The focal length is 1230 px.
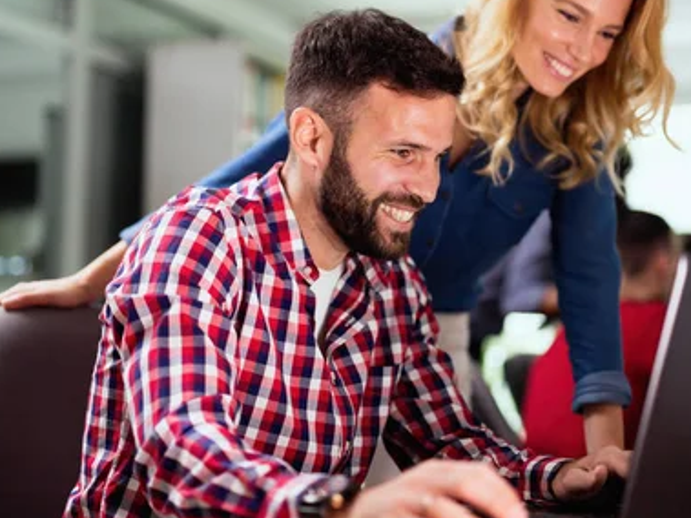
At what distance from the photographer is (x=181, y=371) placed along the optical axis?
107 cm

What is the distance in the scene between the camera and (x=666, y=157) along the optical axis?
7499 mm

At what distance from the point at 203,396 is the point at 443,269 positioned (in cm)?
105

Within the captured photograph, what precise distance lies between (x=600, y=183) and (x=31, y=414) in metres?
1.00

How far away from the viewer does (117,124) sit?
6.24 metres

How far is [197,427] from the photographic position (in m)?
1.02

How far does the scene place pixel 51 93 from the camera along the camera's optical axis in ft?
18.9

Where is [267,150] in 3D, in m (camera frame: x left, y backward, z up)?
(0.11, -1.72, 0.15)

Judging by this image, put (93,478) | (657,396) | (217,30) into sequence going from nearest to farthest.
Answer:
(657,396)
(93,478)
(217,30)

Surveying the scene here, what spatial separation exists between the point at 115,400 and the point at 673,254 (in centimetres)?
213

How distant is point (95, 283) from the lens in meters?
1.52

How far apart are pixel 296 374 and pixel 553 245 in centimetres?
83

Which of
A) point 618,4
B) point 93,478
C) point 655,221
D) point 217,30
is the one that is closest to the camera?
point 93,478

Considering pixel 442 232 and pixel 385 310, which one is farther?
pixel 442 232

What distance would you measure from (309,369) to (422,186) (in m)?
0.23

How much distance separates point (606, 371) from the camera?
1849 millimetres

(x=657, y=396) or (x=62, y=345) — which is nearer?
(x=657, y=396)

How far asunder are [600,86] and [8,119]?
166 inches

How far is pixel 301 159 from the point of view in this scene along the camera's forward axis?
4.54 ft

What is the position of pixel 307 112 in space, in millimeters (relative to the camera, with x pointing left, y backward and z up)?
(43, -1369, 163)

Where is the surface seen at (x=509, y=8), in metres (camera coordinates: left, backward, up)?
(-0.25, -1.86, 0.38)

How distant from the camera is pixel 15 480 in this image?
137cm

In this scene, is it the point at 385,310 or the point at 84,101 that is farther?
the point at 84,101
